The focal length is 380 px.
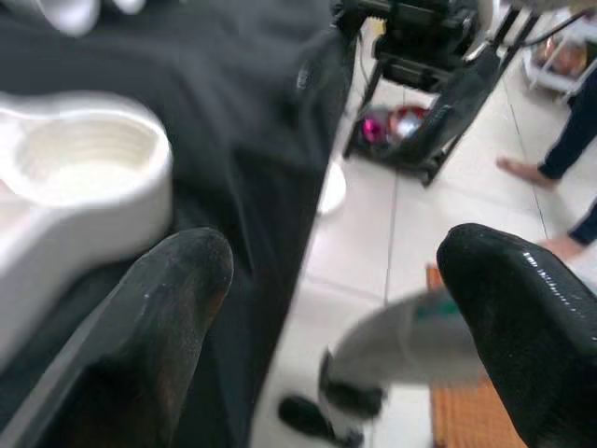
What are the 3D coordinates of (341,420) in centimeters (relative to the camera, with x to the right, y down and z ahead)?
(5.4, 29.7, 56.7)

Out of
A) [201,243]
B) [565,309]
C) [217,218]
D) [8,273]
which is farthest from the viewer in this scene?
[217,218]

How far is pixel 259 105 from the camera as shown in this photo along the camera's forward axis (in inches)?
8.47

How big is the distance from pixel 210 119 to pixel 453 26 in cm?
14.1

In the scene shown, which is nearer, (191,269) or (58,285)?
(191,269)

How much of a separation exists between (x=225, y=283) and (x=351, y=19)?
20.3 cm

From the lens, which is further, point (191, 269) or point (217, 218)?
point (217, 218)

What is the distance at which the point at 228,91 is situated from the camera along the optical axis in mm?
211

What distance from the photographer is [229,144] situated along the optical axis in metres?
0.191

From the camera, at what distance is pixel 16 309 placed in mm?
117

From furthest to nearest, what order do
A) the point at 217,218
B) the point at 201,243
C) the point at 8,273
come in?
the point at 217,218
the point at 8,273
the point at 201,243

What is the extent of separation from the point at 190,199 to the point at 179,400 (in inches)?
4.39

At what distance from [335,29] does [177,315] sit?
0.724 ft

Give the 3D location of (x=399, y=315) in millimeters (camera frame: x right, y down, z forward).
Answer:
(94, 95, 383)

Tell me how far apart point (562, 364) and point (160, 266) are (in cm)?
7.1

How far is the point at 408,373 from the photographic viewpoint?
0.377 metres

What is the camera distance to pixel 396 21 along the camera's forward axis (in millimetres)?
221

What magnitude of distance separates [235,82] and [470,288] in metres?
0.179

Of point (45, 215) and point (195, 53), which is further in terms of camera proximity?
point (195, 53)

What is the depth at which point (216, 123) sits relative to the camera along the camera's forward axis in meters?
0.193

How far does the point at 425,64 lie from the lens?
0.225m

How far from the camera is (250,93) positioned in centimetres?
21.7

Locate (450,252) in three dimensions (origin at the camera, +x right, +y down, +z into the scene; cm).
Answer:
(3.8, 0.8, 10.0)
